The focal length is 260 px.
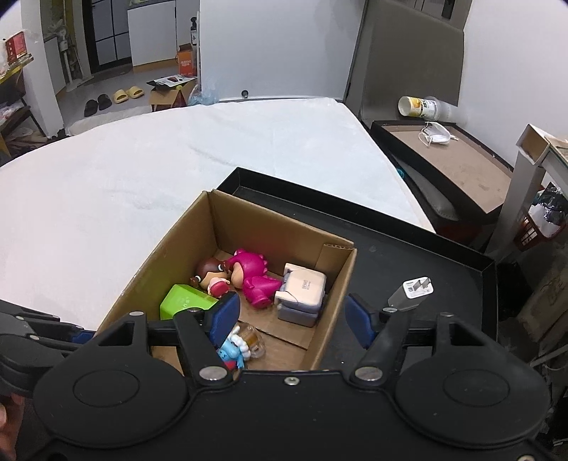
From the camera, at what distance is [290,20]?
1117 millimetres

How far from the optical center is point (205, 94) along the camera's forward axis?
130.7cm

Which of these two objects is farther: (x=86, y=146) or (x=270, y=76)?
(x=270, y=76)

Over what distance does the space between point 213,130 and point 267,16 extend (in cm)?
113.9

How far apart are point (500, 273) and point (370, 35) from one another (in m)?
0.78

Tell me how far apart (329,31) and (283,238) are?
1.56 m

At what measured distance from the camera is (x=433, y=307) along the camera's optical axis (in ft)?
0.99

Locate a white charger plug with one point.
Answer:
[414, 291]

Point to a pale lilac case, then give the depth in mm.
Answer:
(302,294), 243 mm

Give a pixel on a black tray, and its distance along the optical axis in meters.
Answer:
(408, 255), 0.347 meters

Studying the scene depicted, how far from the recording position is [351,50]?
4.383 ft

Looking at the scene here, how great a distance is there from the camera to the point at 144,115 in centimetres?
53.9

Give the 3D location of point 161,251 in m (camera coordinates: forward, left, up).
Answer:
(0.207, 0.112, -0.014)

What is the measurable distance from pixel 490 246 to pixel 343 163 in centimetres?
41.3

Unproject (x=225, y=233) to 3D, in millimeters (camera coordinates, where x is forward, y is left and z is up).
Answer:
(285, 73, 1)

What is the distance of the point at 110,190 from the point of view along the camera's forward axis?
381 mm

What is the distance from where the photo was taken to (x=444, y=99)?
2.400 feet

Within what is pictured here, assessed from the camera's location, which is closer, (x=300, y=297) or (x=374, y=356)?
(x=374, y=356)

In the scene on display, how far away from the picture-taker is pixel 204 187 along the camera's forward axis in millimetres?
401

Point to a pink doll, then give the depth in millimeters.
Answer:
(252, 272), 269 millimeters

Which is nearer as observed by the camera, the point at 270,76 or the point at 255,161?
the point at 255,161

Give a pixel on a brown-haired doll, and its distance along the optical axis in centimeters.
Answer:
(209, 270), 26.3 centimeters
